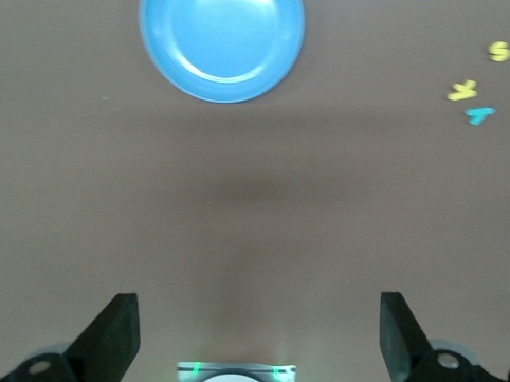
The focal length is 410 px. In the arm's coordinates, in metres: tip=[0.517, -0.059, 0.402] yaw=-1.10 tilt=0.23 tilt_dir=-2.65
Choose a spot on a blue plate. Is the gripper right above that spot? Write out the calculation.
Blue plate: at (223, 14)
Spot straight below the gripper: (277, 97)
Error right in the image ≈ -0.065 m
Error up in the image ≈ 0.109 m
Image right, in the arm's axes = (cos(yaw), sin(yaw)) = (cos(-1.10), sin(-1.10)) = (0.454, -0.891)
Image up, in the arm's axes = (-sin(yaw), cos(yaw)) = (0.891, 0.454)
Move = error right * image right + error up * image up = -0.065 * (0.454, -0.891) + 0.109 * (0.891, 0.454) = (0.068, 0.107) m
New position = tip + move = (0.517, -0.059) + (0.068, 0.107) = (0.585, 0.048) m
Length of the move = sqrt(0.068^2 + 0.107^2) = 0.127 m
Lined up (within 0.02 m)? 0.127 >= 0.02, so no
